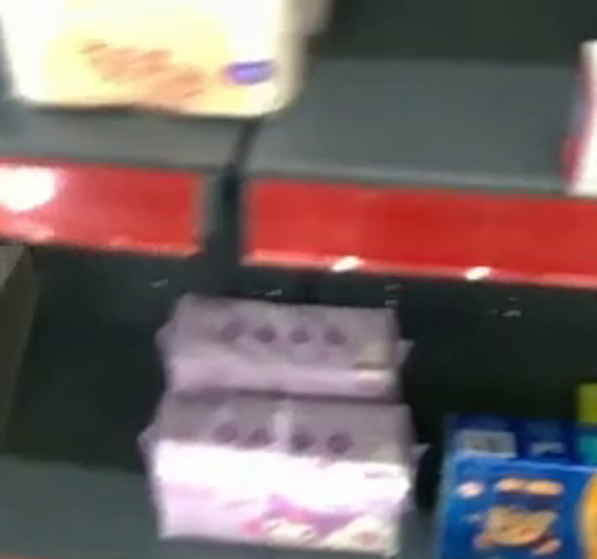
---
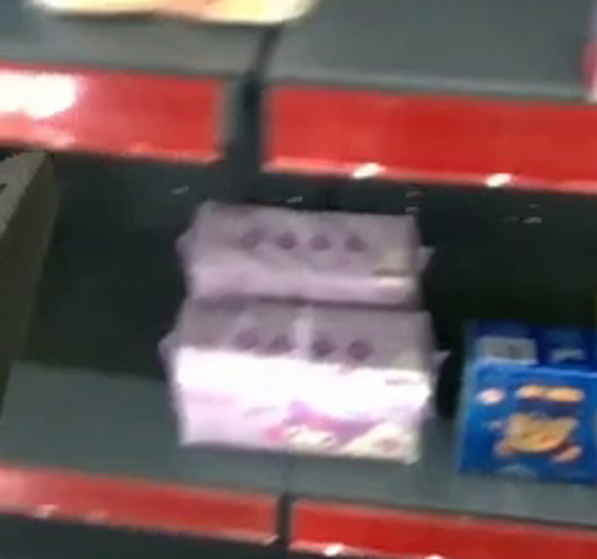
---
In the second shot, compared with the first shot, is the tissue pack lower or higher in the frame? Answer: higher
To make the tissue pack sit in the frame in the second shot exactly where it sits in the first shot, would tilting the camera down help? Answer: no
